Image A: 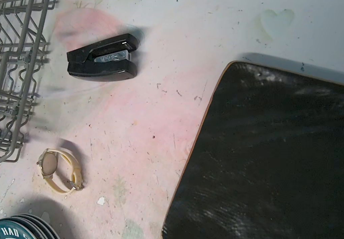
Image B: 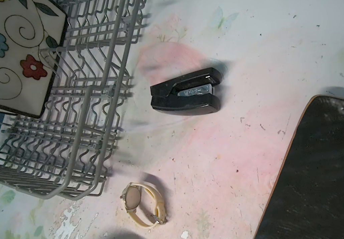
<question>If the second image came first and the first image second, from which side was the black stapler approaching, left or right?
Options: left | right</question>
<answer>right</answer>
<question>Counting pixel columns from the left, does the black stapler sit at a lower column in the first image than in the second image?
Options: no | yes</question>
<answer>yes</answer>
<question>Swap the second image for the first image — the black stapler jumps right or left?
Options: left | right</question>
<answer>left</answer>
